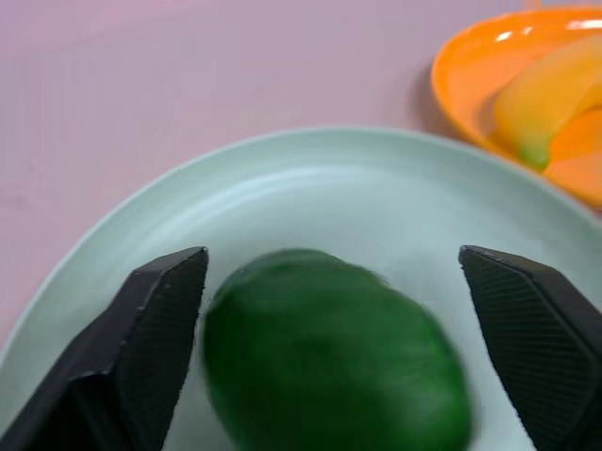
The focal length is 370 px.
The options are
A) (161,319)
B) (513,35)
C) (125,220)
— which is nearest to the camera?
(161,319)

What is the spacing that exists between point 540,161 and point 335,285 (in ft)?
0.44

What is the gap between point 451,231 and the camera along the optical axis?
0.479 ft

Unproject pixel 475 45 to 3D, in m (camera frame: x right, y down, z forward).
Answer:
(0.113, -0.118, 0.238)

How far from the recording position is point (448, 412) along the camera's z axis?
7.8 cm

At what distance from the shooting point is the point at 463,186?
0.15m

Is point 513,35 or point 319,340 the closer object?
point 319,340

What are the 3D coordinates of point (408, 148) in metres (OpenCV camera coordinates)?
(0.049, -0.036, 0.169)

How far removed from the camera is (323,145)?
0.18m

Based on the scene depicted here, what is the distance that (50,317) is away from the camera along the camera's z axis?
0.12 meters

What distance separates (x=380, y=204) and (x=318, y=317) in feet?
0.30

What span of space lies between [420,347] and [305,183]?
0.353 ft

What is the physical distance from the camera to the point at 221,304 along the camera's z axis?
0.309 feet

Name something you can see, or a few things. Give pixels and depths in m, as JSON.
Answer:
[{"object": "green fruit", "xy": [334, 361], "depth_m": 0.075}]

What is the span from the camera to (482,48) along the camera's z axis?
23.9cm

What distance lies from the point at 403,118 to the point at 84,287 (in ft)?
0.58

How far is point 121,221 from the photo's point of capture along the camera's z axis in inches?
6.06

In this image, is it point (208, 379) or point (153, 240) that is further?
point (153, 240)
